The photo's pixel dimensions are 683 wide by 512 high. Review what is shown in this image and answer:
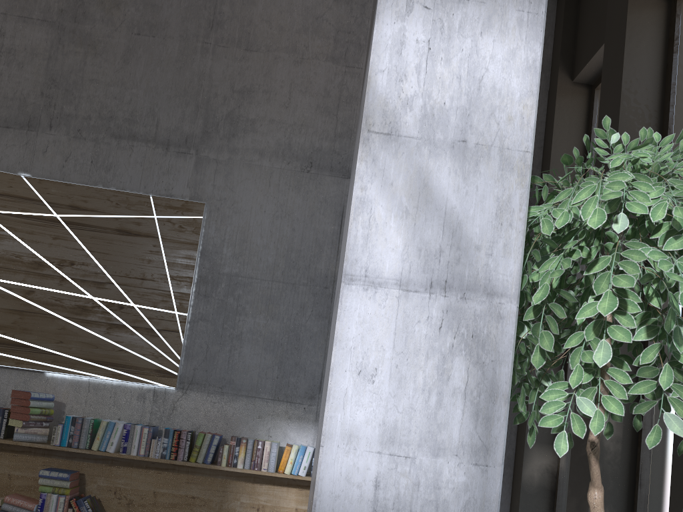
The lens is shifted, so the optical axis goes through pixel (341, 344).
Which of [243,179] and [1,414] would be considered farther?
[243,179]

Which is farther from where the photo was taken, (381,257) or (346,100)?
(346,100)

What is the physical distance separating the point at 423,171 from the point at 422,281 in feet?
0.84

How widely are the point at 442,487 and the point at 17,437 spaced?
3876mm

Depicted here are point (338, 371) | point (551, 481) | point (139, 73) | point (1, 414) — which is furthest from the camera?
point (139, 73)

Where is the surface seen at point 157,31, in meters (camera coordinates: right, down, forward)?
(-1.54, -2.63, 4.90)

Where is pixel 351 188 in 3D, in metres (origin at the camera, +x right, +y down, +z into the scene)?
(0.03, -0.40, 1.50)

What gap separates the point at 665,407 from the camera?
6.11 feet

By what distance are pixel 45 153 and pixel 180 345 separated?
6.34 feet

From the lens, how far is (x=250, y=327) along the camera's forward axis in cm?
469

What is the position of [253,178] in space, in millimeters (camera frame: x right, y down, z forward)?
(-728, -1366, 4819)

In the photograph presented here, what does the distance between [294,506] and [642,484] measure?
2452 mm

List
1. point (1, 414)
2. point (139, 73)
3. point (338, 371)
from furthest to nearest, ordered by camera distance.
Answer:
point (139, 73)
point (1, 414)
point (338, 371)

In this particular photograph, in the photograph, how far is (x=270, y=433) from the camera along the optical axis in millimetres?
4612

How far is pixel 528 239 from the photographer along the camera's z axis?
5.25ft

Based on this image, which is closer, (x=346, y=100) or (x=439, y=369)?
(x=439, y=369)

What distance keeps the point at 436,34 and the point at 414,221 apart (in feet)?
1.51

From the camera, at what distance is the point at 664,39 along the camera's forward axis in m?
3.79

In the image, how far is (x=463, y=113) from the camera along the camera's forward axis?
1.37 metres

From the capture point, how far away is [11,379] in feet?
14.9

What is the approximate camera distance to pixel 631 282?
47.3 inches

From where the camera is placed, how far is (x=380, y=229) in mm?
1326

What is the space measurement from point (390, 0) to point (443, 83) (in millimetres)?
237
